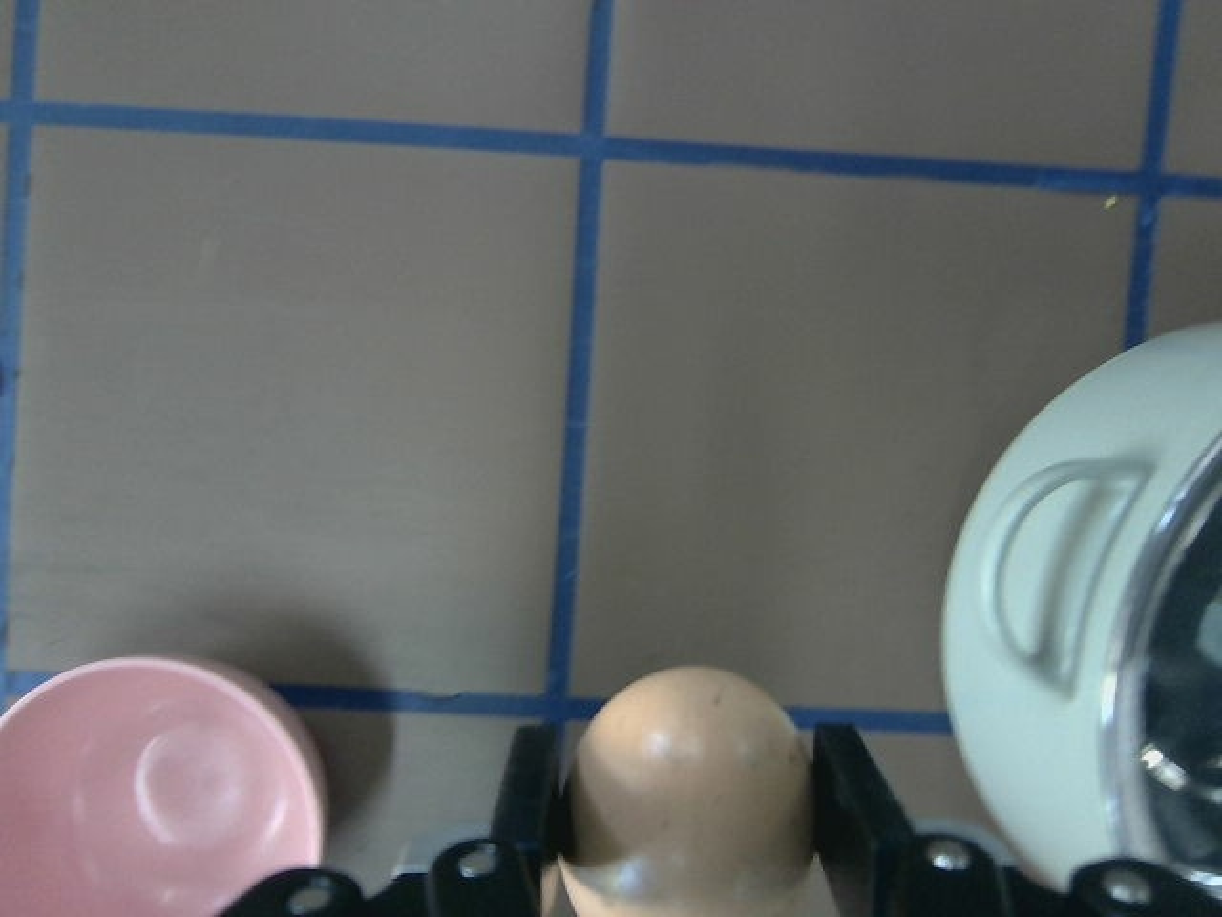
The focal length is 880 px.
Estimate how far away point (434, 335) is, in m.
0.376
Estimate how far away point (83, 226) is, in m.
0.369
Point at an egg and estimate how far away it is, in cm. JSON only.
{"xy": [690, 791], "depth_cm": 13.5}
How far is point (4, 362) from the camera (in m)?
0.370
